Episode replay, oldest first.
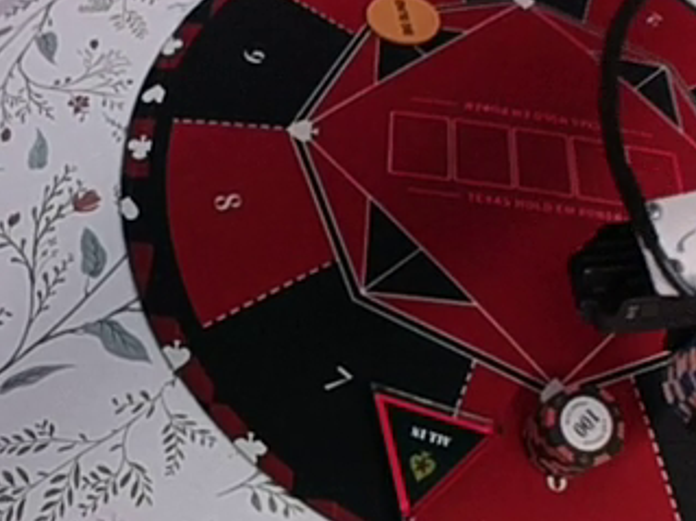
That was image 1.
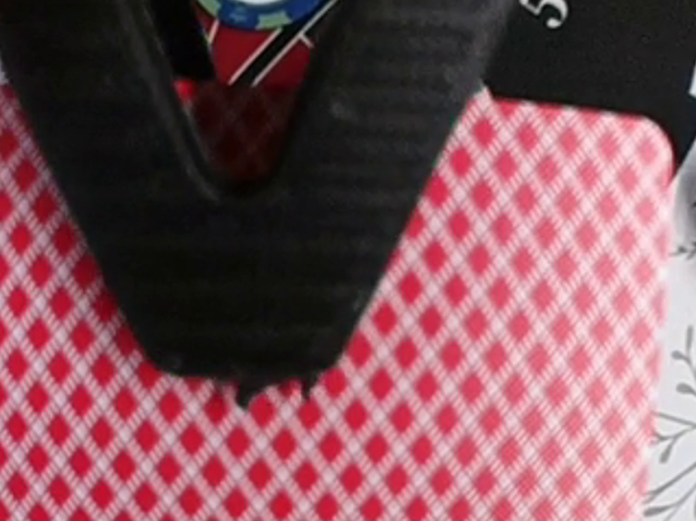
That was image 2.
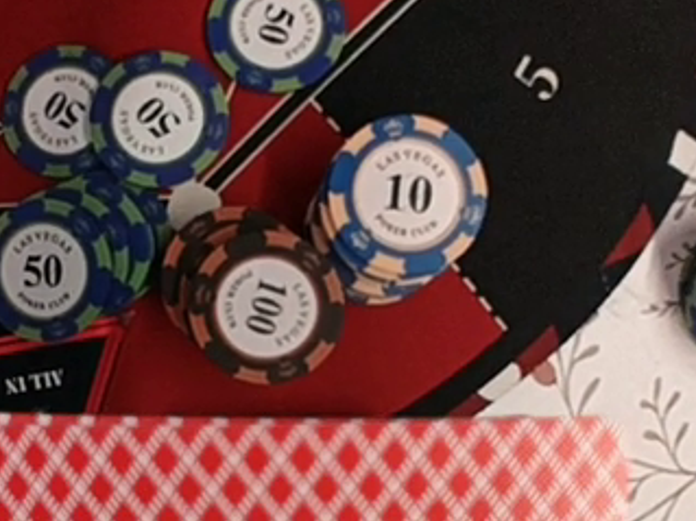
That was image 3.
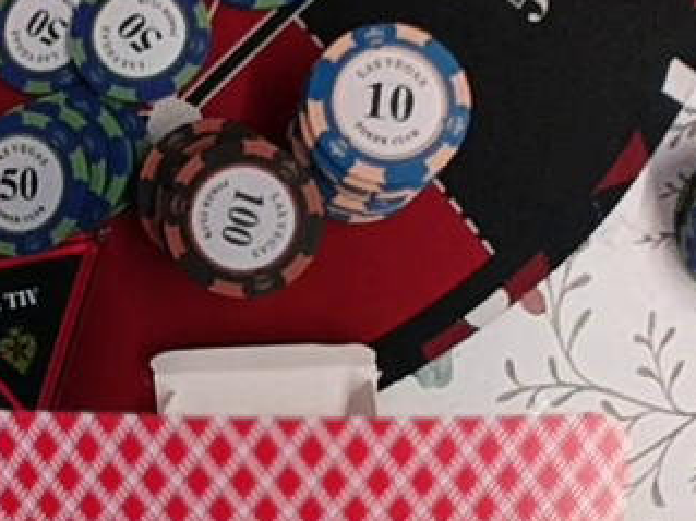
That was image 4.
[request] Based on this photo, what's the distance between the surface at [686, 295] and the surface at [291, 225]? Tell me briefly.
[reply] approx 0.127m
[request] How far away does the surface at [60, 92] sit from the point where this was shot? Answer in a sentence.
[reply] I'd say 0.194m.
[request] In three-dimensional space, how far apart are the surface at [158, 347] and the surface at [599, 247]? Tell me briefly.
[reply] Somewhere around 0.134m.
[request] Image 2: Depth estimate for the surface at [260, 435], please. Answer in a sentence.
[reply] It's about 0.060m away.
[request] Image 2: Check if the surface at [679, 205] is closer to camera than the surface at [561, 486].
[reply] No.
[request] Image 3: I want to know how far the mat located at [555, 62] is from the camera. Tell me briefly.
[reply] 0.216m or so.
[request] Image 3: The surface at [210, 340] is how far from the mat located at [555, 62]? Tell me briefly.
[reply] About 0.130m.
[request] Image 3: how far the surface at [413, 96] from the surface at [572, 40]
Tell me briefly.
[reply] ~0.054m
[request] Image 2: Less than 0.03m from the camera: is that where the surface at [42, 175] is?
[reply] No.
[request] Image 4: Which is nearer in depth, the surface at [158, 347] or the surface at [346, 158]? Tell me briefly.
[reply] Looks like the surface at [346, 158].
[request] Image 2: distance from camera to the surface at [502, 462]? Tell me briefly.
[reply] Approximately 0.062m.
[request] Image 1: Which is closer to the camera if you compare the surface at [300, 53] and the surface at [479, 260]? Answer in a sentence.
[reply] Pretty sure it's the surface at [479, 260].
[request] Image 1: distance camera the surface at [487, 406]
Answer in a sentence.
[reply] I'd estimate 0.354m.
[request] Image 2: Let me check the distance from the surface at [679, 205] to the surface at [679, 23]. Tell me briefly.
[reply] Estimated: 0.054m.
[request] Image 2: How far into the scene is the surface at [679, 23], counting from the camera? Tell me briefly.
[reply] Somewhere near 0.198m.
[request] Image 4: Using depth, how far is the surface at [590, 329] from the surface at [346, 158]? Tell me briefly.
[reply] Around 0.096m, point to point.
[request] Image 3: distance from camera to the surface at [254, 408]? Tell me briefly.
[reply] Close to 0.213m.
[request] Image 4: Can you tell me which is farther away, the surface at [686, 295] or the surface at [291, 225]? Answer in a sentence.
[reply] That would be the surface at [686, 295].
